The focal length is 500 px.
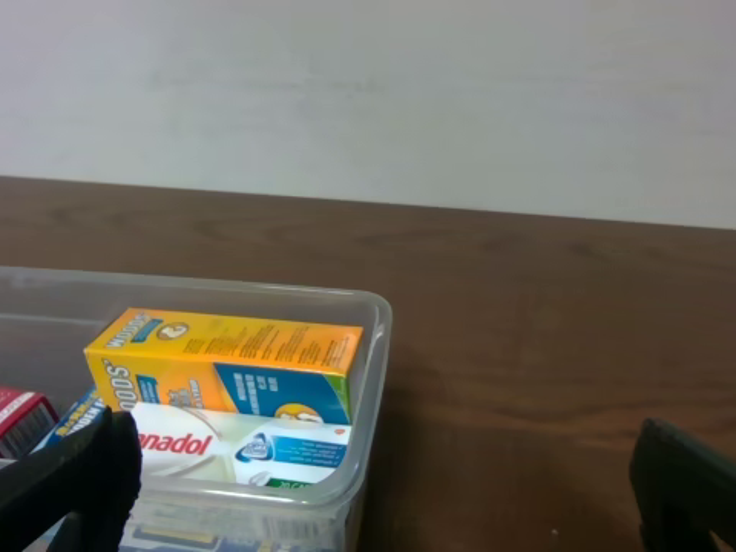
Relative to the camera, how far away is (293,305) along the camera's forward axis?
0.908ft

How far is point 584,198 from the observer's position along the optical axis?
1.852 feet

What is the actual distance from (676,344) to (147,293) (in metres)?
0.381

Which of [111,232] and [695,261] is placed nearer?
[695,261]

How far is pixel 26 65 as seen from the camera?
64.4cm

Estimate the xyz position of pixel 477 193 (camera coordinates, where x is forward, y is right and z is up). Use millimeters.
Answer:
(592, 132, 98)

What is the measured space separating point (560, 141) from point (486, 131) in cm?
8.1

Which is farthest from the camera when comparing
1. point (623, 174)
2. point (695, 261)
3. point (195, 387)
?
point (623, 174)

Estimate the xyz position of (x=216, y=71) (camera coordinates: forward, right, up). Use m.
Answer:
(0.590, -0.178, 0.242)

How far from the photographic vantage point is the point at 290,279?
0.475m

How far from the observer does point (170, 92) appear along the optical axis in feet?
2.023

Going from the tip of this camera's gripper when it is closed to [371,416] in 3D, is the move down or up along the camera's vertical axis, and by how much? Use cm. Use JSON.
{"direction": "down", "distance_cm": 3.1}

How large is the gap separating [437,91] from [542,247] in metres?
0.205

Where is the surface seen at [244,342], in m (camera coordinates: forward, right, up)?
(0.255, -0.062, -0.034)

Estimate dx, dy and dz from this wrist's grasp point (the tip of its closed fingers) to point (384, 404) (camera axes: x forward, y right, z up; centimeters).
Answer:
(23.9, 0.8, -5.1)

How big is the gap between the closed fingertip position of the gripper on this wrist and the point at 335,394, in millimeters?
144

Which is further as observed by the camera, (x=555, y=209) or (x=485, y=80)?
(x=555, y=209)

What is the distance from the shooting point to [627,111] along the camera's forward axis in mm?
509

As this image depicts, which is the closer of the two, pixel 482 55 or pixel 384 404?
pixel 384 404

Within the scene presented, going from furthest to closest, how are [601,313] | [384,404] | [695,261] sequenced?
[695,261] → [601,313] → [384,404]

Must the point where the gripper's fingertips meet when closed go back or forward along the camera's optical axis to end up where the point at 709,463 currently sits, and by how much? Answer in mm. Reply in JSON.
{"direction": "back", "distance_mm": 22}

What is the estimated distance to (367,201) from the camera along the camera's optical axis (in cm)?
62.9

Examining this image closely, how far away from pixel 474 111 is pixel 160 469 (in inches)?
18.44

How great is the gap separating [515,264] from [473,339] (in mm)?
133

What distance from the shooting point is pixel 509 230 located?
21.84 inches

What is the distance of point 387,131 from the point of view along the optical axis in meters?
0.579

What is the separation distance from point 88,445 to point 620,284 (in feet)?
1.534
